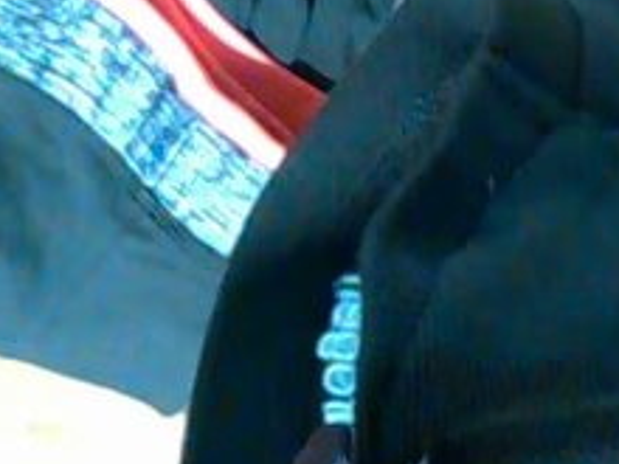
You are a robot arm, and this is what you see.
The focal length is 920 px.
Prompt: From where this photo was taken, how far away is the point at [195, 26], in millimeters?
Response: 283

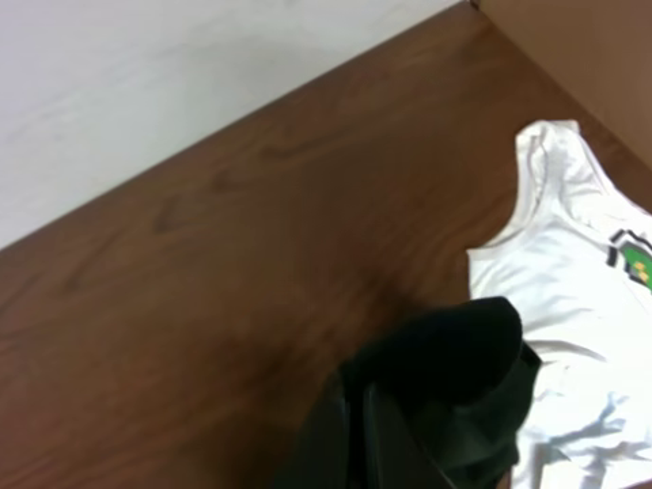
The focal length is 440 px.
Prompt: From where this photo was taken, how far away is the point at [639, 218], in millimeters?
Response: 478

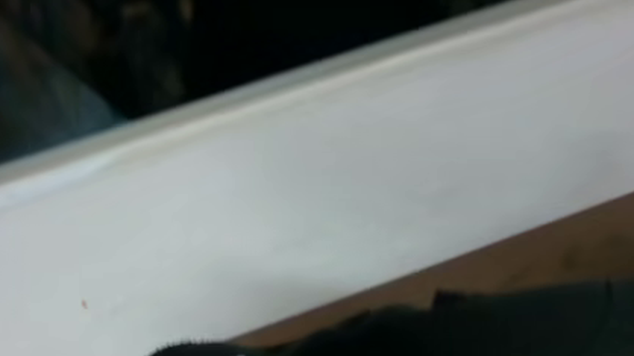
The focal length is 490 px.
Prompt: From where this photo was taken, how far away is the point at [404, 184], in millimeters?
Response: 722

